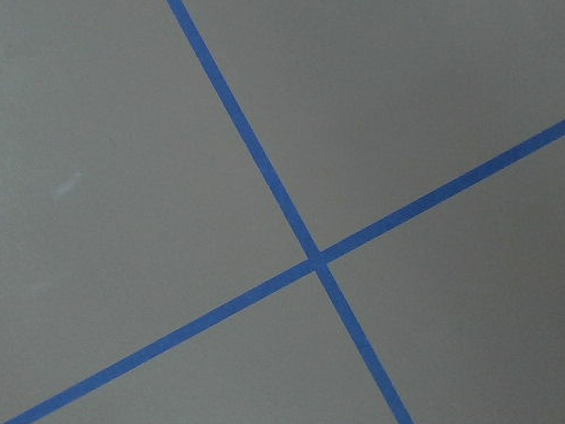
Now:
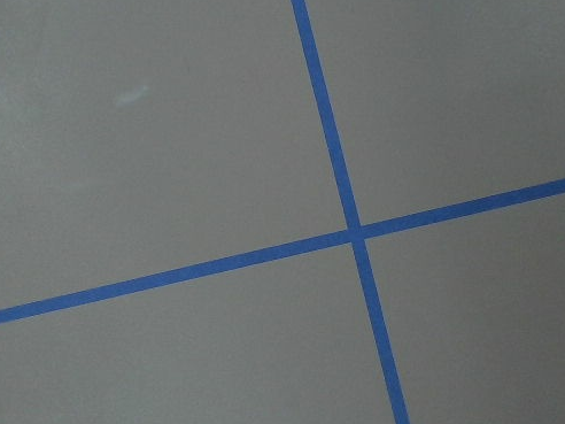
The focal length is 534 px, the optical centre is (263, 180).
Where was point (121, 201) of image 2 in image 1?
[84, 290]
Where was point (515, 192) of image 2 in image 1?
[458, 180]
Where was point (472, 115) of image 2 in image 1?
[397, 116]
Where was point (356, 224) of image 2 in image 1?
[315, 252]
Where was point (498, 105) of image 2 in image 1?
[420, 100]
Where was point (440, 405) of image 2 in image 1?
[442, 404]
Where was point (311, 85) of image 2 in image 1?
[236, 129]
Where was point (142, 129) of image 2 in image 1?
[86, 214]
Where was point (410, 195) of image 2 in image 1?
[359, 210]
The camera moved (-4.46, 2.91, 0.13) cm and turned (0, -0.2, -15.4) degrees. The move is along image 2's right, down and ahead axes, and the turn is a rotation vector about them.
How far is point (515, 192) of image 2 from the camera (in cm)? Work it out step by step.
In image 1: (458, 180)
Lens distortion: small
With the camera's turn undone = (458, 180) rotated by (0, 0.2, 15.4) degrees = (453, 232)
Shift in x = 453 - 515 = -62 px
Pixels from centre = 453 - 263 = 190 px
Depth = (focal length * move right - pixels from centre * move ahead) / shift = (534 * (-4.46) - 190 * 0.13) / (-62) = (-2381.64 - 24.7) / (-62) = -2406.34 / (-62) = 38.8 cm
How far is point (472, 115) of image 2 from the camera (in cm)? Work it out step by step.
In image 1: (397, 116)
Lens distortion: small
With the camera's turn undone = (397, 116) rotated by (0, 0.2, 15.4) degrees = (411, 154)
Shift in x = 411 - 472 = -61 px
Pixels from centre = 411 - 263 = 148 px
Depth = (focal length * move right - pixels from centre * move ahead) / shift = (534 * (-4.46) - 148 * 0.13) / (-61) = (-2381.64 - 19.24) / (-61) = -2400.88 / (-61) = 39.4 cm
